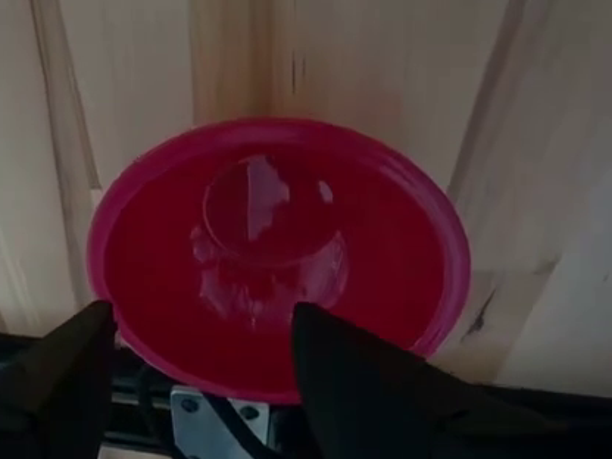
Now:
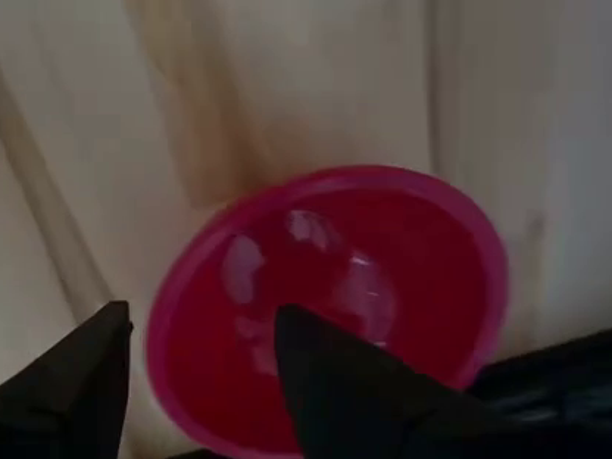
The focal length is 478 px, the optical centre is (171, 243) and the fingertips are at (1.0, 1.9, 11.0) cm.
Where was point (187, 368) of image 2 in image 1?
[126, 264]
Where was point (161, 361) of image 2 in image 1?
[102, 245]
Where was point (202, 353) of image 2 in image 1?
[148, 256]
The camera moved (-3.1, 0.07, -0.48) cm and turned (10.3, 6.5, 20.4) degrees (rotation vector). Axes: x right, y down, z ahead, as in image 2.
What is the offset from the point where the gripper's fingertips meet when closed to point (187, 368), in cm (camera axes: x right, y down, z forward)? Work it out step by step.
Match in image 1: (126, 264)
Lens distortion: small
With the camera's turn undone = (126, 264) rotated by (-10.3, -6.5, -20.4) degrees = (96, 376)
Shift in x = 96 - 187 = -91 px
Pixels from centre = 96 - 171 = -75 px
Depth = (focal length * move right - pixels from centre * move ahead) / shift = (478 * (-3.1) - (-75) * (-0.48)) / (-91) = (-1481.8 - 36) / (-91) = -1517.8 / (-91) = 16.7 cm
Right of the camera = (x - centre x) * depth / focal length = (187 - 171) * 16.7 / 478 = 0.6 cm
Down from the camera = (y - centre y) * depth / focal length = (368 - 243) * 16.7 / 478 = 4.4 cm
Offset = (right, down, depth) - fingertips = (0.6, 4.4, 16.7) - (1.0, 1.9, 11.0) = (-0.4, 2.5, 5.7) cm
Is that point where the fingertips would close? no
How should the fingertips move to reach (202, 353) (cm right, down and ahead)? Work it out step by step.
Match in image 1: (148, 256)
Lens distortion: small
With the camera's turn undone = (148, 256) rotated by (-10.3, -6.5, -20.4) degrees = (115, 360)
Shift in x = 115 - 202 = -87 px
Pixels from centre = 115 - 171 = -56 px
Depth = (focal length * move right - pixels from centre * move ahead) / shift = (478 * (-3.1) - (-56) * (-0.48)) / (-87) = (-1481.8 - 26.88) / (-87) = -1508.68 / (-87) = 17.3 cm
Right of the camera = (x - centre x) * depth / focal length = (202 - 171) * 17.3 / 478 = 1.1 cm
Down from the camera = (y - centre y) * depth / focal length = (353 - 243) * 17.3 / 478 = 4.0 cm
Offset = (right, down, depth) - fingertips = (1.1, 4.0, 17.3) - (1.0, 1.9, 11.0) = (0.1, 2.1, 6.3) cm
Is that point where the fingertips would close? no
